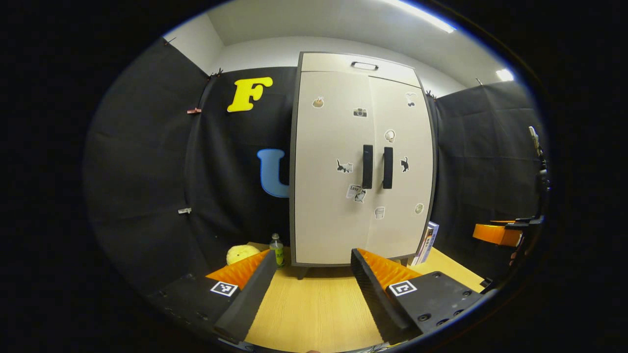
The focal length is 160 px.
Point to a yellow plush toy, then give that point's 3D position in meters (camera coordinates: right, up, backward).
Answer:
(241, 253), at (-0.304, -0.353, -0.536)

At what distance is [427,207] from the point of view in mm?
474

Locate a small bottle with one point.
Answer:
(277, 247)

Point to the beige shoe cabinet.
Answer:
(360,166)

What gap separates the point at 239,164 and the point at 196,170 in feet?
1.004

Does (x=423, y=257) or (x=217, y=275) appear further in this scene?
(x=423, y=257)

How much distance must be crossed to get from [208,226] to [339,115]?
1029mm

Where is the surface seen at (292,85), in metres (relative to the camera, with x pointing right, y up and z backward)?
(-0.150, 0.717, -0.873)

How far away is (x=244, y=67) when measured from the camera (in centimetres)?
82.9

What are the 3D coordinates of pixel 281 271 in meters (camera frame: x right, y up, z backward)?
(-0.146, -0.460, -0.570)

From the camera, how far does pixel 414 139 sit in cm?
45.7

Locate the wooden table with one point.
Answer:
[314, 309]

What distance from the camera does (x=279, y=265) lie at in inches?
23.64

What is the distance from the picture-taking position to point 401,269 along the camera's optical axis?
0.089 metres

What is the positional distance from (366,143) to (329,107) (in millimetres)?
178

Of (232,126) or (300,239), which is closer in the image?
(300,239)

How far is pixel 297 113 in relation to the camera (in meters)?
0.465

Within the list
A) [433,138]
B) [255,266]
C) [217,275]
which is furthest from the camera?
[433,138]

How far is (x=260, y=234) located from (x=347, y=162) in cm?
73.8

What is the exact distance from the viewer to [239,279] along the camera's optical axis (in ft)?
0.269

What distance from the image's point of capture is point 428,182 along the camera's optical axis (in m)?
0.470
